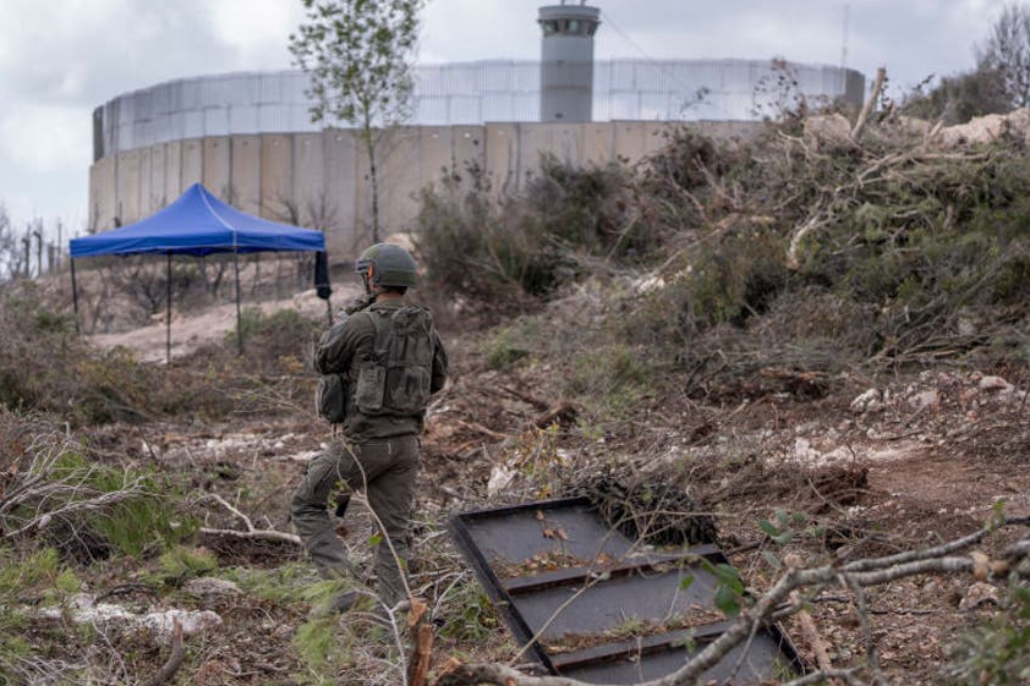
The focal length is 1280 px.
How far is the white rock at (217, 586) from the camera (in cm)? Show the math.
Edge pixels: (184, 588), (240, 587)
Physical size ≈ 24.4 cm
Size in pixels = sqrt((240 - 184)^2 + (588 - 587)^2) = 56 px
Distance = focal length * physical size / size in pixels = 1280 * 24.4 / 56 = 557.7 cm
